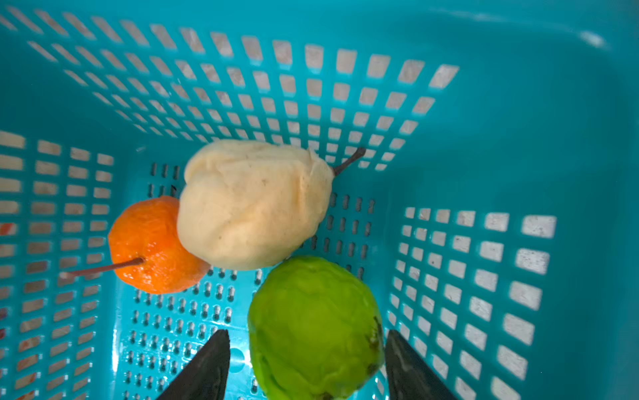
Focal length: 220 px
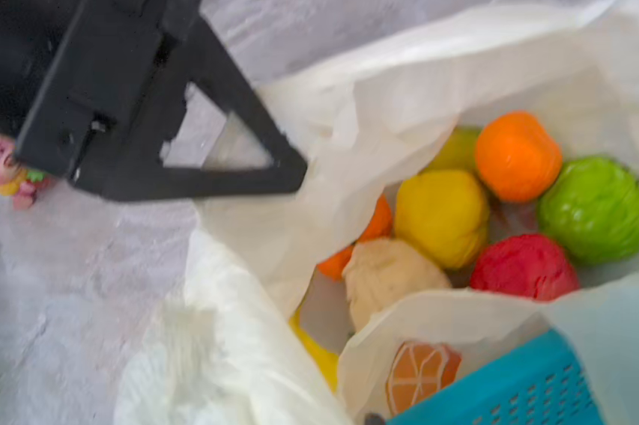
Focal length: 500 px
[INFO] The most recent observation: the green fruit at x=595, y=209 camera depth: 25.7 centimeters
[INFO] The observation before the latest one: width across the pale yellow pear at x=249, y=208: 7.0 centimeters
